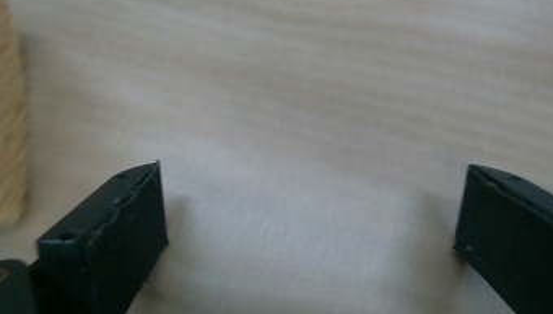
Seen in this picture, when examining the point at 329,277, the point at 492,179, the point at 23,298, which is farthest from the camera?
the point at 329,277

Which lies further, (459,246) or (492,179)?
(459,246)

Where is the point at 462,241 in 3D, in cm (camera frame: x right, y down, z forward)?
(4.9, 2.2, 9.2)

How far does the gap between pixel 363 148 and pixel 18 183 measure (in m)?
0.11

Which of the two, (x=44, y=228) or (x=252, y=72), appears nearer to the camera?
(x=44, y=228)

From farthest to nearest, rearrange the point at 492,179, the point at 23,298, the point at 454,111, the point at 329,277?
the point at 454,111
the point at 329,277
the point at 492,179
the point at 23,298

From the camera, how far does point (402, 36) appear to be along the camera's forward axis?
5.15 inches

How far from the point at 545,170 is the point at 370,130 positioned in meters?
0.06

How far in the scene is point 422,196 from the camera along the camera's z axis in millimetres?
108

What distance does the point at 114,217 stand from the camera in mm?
67

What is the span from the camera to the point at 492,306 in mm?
96

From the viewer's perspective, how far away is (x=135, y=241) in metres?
0.07

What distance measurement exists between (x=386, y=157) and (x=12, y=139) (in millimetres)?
118

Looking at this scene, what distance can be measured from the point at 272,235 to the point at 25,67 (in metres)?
0.10

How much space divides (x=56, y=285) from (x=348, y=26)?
120mm

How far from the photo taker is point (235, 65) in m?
0.12

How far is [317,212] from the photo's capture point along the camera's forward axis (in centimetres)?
10.6

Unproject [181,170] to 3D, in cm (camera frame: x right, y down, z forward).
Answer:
(-3.0, 0.4, 11.0)

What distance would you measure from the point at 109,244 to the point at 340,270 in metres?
0.06

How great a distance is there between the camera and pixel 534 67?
127 millimetres

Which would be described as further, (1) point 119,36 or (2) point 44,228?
(1) point 119,36

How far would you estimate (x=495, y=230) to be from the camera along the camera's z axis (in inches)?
2.98

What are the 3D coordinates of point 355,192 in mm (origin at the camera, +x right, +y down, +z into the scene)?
(24, 11, 108)
